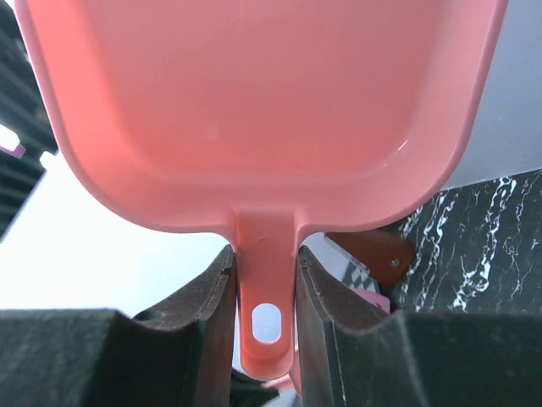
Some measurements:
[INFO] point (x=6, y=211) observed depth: 2851 millimetres
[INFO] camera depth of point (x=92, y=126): 123 millimetres
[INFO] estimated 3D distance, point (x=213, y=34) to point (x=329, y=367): 117 millimetres
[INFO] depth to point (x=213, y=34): 123 millimetres
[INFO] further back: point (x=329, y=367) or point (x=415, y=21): point (x=415, y=21)
